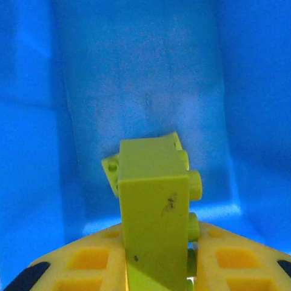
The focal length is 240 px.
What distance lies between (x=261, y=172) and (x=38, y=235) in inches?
5.35

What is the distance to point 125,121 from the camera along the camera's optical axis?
196 mm

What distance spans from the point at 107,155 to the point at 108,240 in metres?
0.12

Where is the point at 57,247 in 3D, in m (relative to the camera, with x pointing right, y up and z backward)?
(-0.053, -0.061, -0.145)

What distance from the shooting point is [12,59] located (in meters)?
0.12

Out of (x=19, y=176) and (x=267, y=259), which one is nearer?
(x=267, y=259)

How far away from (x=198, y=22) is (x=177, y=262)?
185 mm

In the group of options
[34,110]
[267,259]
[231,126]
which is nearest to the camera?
[267,259]

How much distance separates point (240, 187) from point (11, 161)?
159 millimetres

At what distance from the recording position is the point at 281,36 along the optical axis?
0.11 m

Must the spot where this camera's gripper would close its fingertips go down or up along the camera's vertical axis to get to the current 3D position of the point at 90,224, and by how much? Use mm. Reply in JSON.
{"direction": "down", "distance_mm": 29}

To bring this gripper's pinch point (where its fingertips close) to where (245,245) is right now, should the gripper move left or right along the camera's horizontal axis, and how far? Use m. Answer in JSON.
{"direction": "right", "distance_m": 0.023}

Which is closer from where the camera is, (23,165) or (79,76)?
(23,165)

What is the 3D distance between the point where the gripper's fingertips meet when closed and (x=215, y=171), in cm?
11.9

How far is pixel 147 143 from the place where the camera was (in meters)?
0.09

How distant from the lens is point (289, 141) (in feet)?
0.38

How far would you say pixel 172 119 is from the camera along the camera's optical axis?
0.646 ft

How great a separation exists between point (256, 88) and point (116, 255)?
0.419 ft

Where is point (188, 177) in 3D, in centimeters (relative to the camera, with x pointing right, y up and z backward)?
(1.2, -0.9, -6.4)

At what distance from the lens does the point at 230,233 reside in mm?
77

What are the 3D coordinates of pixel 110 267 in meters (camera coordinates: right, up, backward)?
(-0.009, -0.031, -0.061)

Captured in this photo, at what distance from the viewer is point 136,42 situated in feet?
0.63

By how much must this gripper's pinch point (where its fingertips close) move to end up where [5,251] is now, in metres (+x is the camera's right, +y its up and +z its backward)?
(-0.064, -0.008, -0.008)

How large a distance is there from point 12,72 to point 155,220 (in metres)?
0.11

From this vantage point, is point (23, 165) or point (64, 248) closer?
point (64, 248)

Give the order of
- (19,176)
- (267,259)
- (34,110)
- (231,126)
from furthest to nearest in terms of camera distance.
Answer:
1. (231,126)
2. (34,110)
3. (19,176)
4. (267,259)

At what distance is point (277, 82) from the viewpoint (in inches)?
4.80
